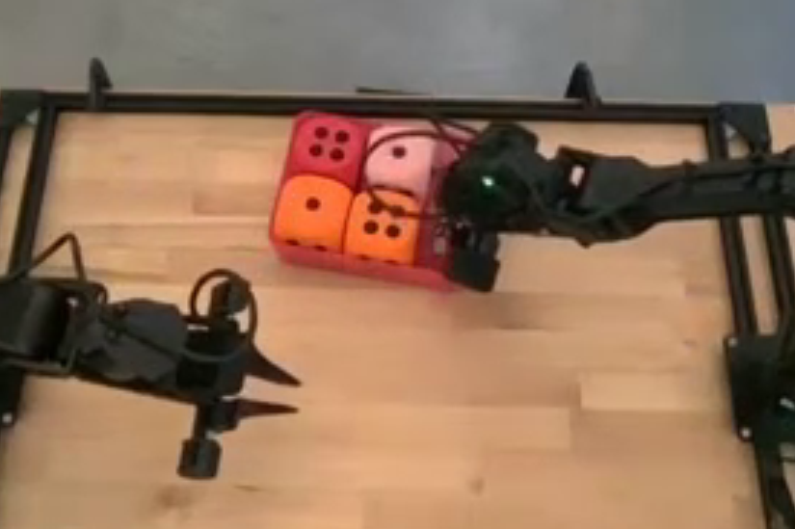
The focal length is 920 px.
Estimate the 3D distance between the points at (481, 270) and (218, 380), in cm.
36.0
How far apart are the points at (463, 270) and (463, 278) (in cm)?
1.0
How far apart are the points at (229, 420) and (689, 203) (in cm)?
43.8
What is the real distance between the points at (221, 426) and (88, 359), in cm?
13.3
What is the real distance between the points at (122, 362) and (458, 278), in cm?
40.9
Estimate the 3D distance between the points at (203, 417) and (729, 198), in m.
0.484
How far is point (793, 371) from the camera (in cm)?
92.4
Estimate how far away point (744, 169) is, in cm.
75.2
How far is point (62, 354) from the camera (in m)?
0.738
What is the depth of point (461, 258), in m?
0.987
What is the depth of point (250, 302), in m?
0.831
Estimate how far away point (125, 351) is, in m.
0.701
